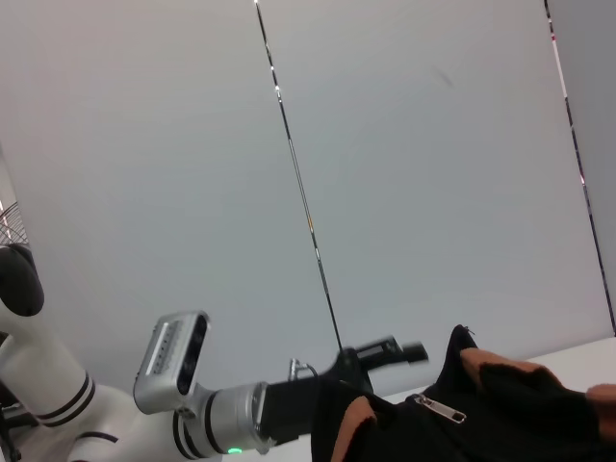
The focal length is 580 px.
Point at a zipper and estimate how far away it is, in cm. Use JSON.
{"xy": [435, 406], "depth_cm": 35.5}
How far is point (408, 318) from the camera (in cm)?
84.8
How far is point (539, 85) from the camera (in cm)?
84.4
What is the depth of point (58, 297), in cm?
82.9
